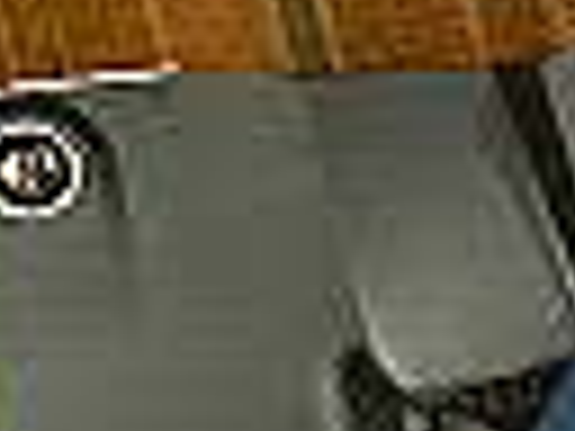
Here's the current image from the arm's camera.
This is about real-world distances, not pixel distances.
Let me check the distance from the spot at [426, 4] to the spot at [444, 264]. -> 44.5 cm
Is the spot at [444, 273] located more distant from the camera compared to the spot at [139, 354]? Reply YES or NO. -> YES
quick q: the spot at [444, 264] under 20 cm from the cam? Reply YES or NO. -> NO
